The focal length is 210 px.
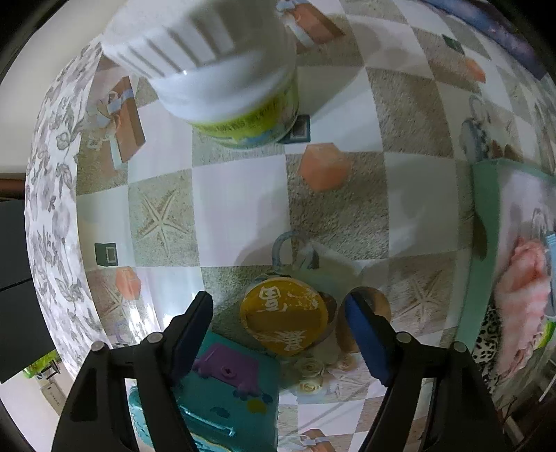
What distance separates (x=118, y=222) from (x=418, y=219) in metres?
0.22

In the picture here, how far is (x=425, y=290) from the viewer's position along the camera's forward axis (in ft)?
0.39

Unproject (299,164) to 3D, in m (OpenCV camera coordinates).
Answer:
(0.013, -0.043, 0.119)

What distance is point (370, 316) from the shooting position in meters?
0.09

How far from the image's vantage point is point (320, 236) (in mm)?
123

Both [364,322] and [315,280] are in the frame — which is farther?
[315,280]

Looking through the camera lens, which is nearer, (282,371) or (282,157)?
(282,157)

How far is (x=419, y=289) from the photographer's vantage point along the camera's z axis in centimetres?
11.9

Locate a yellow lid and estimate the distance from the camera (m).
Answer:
(284, 316), 0.115 m

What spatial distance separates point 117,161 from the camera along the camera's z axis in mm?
129

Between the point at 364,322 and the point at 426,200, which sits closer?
the point at 364,322

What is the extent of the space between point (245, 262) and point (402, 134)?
0.13 m

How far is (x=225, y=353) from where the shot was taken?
11.9 centimetres

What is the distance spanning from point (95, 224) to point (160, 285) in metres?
0.08

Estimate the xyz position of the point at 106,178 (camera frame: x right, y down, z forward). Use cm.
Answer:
(-14.2, -5.0, 13.1)

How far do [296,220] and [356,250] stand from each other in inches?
1.57

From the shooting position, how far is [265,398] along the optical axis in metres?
0.09

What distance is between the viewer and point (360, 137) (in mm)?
111
